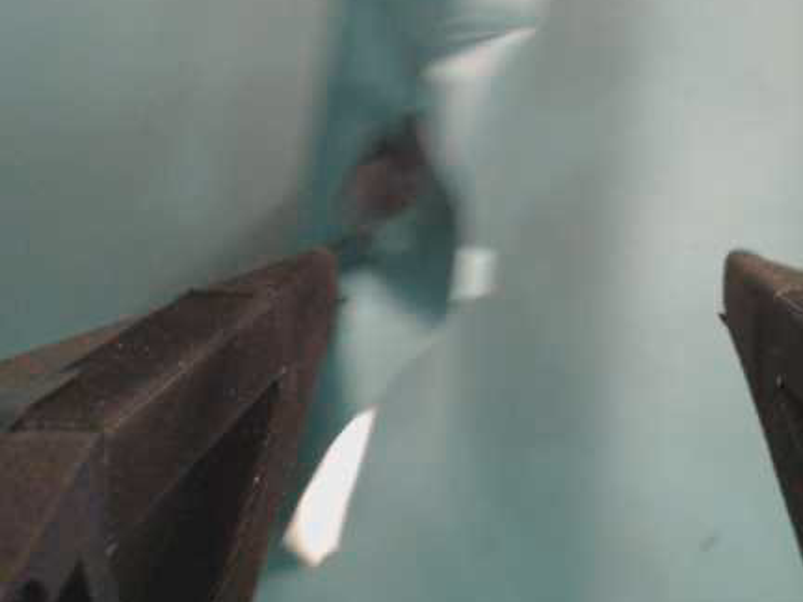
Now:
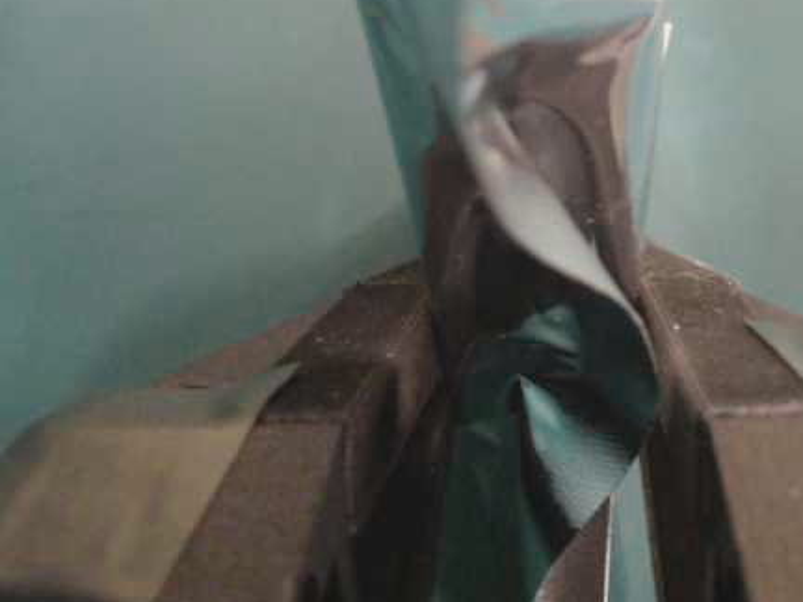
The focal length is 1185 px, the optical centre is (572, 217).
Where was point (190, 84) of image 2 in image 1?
[93, 77]
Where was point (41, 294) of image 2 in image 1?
out of view
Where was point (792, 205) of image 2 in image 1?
[548, 209]
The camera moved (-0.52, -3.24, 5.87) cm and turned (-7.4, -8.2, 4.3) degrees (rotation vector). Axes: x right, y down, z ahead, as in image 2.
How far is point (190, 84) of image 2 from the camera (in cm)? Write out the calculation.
In image 1: (93, 77)
Lens distortion: small
Corrected for the turn = (93, 77) rotated by (7.4, 8.2, -4.3) degrees = (258, -42)
Disparity in y = -42 - 84 = -126 px
Pixels from centre = -42 - 217 = -259 px
Depth = (focal length * move down - pixels from centre * move ahead) / disparity = (1185 * (-3.24) - (-259) * 5.87) / (-126) = (-3839.4 - (-1520.33)) / (-126) = -2319.07 / (-126) = 18.4 cm
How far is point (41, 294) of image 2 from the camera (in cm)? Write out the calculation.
In image 1: out of view, so can't triangulate
Estimated depth ~ 16.5 cm
